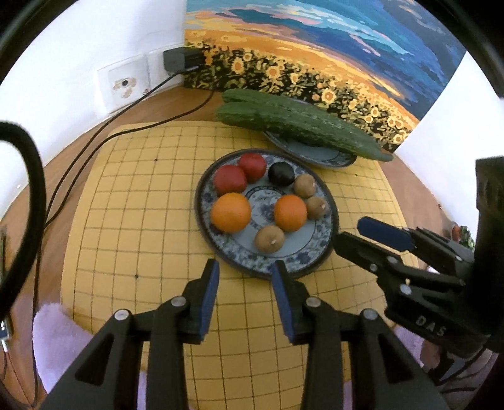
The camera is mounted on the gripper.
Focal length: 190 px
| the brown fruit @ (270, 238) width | 2.4cm. |
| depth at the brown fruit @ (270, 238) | 15.5cm. |
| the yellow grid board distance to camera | 15.6cm. |
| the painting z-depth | 20.9cm. |
